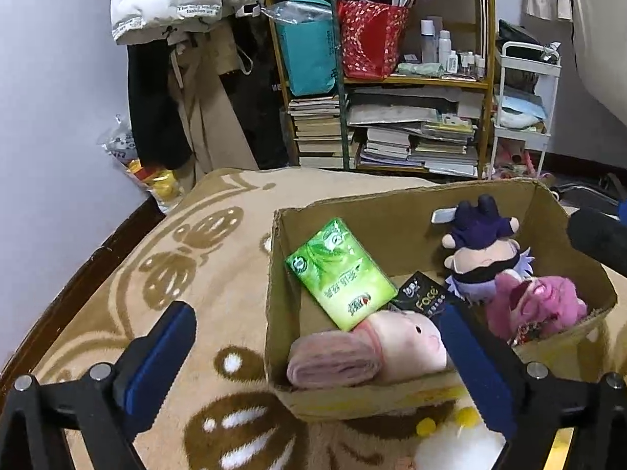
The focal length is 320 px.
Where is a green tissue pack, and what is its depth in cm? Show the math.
Location: (341, 274)
Edge pixels: (310, 238), (372, 313)
Span in the image = √((372 - 310)² + (313 - 238)²) = 97 px
True span ≈ 7.2 cm
Depth = focal length × true span / span in the image = 320 × 7.2 / 97 = 23.8 cm
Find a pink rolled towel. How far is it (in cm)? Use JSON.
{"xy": [333, 361], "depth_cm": 13.5}
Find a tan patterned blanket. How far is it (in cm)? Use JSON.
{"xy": [200, 287], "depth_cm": 33.5}
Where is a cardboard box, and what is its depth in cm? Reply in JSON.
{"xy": [546, 242], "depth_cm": 23.7}
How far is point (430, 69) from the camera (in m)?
0.866
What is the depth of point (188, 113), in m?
0.962
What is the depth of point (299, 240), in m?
0.269
